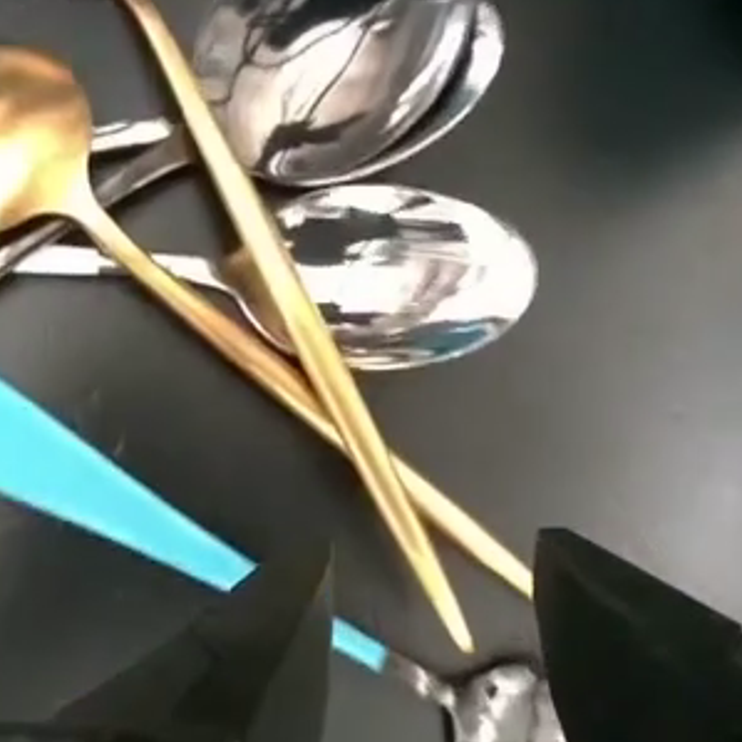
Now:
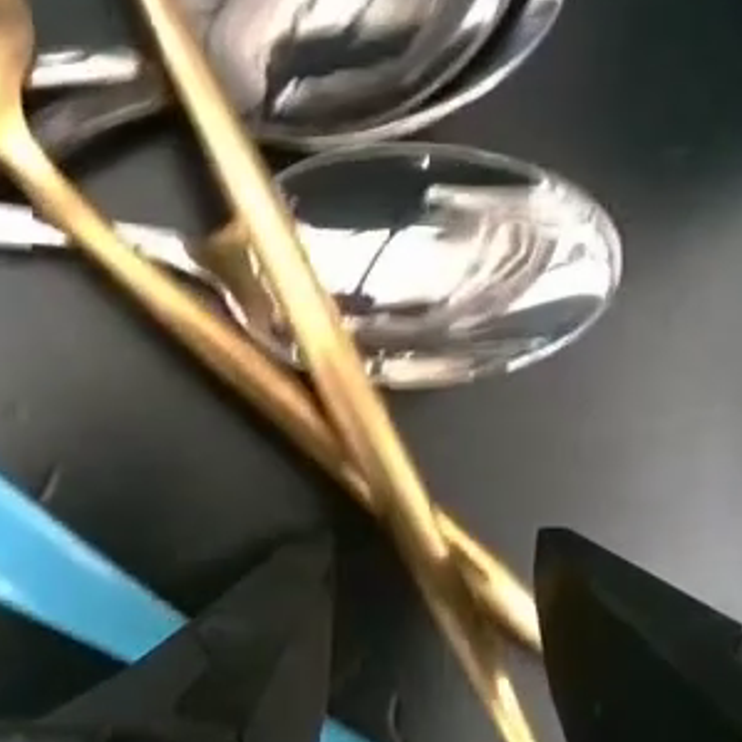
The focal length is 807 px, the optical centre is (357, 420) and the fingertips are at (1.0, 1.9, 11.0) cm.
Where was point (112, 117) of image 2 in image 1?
[152, 175]
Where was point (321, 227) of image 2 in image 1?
[306, 252]
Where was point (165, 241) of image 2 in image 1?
[192, 263]
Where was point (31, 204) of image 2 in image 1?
[96, 247]
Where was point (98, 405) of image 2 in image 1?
[148, 387]
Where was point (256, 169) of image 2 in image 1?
[259, 209]
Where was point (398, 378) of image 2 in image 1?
[362, 365]
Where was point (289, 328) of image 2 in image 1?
[285, 328]
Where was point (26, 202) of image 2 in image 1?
[93, 245]
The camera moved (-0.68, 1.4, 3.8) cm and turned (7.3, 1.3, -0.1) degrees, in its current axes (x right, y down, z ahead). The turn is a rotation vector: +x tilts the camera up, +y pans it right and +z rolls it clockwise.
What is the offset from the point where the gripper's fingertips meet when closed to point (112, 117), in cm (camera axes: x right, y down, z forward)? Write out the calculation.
Match in image 1: (152, 175)
Lens distortion: small
Corrected for the turn = (152, 175) rotated by (-7.3, -1.3, 0.1) degrees = (139, 282)
Disparity in y = 282 - 117 = 165 px
Pixels from centre = 282 - 420 = -138 px
Depth = (focal length * move down - pixels from centre * move ahead) / disparity = (807 * 1.4 - (-138) * 3.8) / 165 = (1129.8 - (-524.4)) / 165 = 1654.2 / 165 = 10.0 cm
Right of the camera = (x - centre x) * depth / focal length = (112 - 357) * 10.0 / 807 = -3.0 cm
Down from the camera = (y - centre y) * depth / focal length = (117 - 420) * 10.0 / 807 = -3.8 cm
Offset = (right, down, depth) - fingertips = (-3.0, -3.8, 10.0) - (1.0, 1.9, 11.0) = (-4.0, -5.7, -1.0) cm
Between the fingers? no
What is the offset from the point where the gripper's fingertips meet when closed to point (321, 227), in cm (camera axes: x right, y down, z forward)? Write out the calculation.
Match in image 1: (306, 252)
Lens distortion: small
Corrected for the turn = (306, 252) rotated by (-7.3, -1.3, 0.1) degrees = (289, 357)
Disparity in y = 357 - 227 = 130 px
Pixels from centre = 357 - 420 = -63 px
Depth = (focal length * move down - pixels from centre * move ahead) / disparity = (807 * 1.4 - (-63) * 3.8) / 130 = (1129.8 - (-239.4)) / 130 = 1369.2 / 130 = 10.5 cm
Right of the camera = (x - centre x) * depth / focal length = (321 - 357) * 10.5 / 807 = -0.5 cm
Down from the camera = (y - centre y) * depth / focal length = (227 - 420) * 10.5 / 807 = -2.5 cm
Offset = (right, down, depth) - fingertips = (-0.5, -2.5, 10.5) - (1.0, 1.9, 11.0) = (-1.5, -4.4, -0.5) cm
Between the fingers? no
